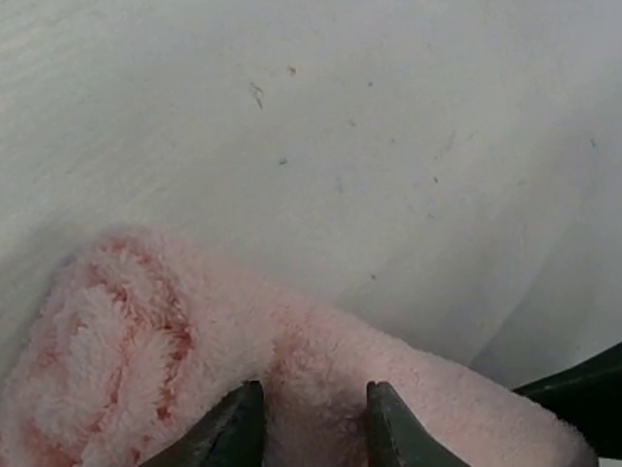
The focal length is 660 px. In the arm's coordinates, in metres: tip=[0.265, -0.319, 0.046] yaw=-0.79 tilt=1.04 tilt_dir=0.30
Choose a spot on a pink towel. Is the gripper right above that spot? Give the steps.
Pink towel: at (149, 327)
Spot straight below the gripper: (304, 390)
Gap right in the image: about -0.032 m
Gap up in the image: about 0.015 m
Image right, in the arm's axes = (cos(yaw), sin(yaw)) = (cos(-0.79), sin(-0.79)) = (0.704, -0.710)
Image up, in the arm's axes = (-sin(yaw), cos(yaw)) = (0.710, 0.704)
Move = gap right * image right + gap up * image up = -0.032 * (0.704, -0.710) + 0.015 * (0.710, 0.704) = (-0.012, 0.033) m
Target = tip + move = (0.265, -0.319) + (-0.012, 0.033) = (0.253, -0.286) m
Distance to move = sqrt((-0.012)^2 + 0.033^2) = 0.035 m
Lined up (within 0.02 m)? 0.035 >= 0.02, so no
